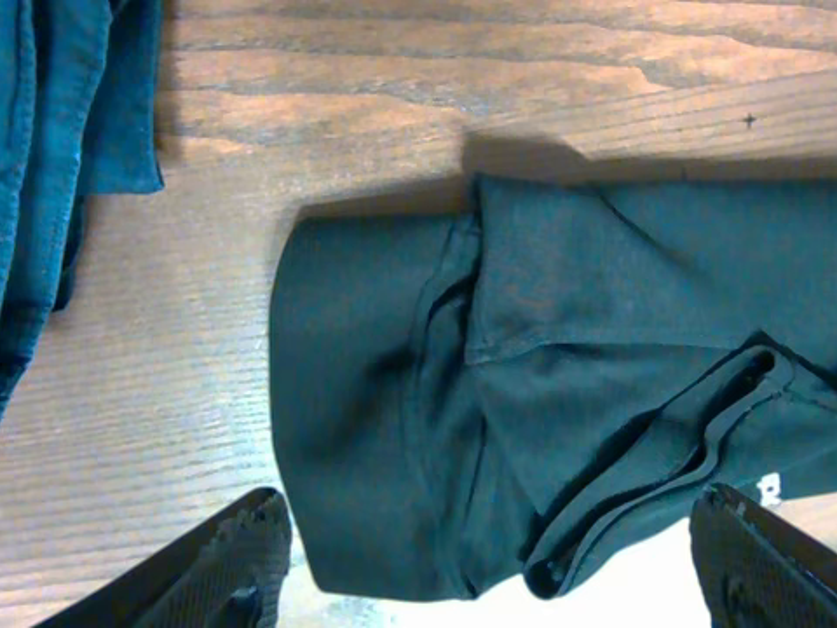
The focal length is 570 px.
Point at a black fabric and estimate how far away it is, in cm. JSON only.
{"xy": [576, 351], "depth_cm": 24.9}
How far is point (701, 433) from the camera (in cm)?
26.5
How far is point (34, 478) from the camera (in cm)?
23.8
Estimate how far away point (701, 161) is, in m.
0.25
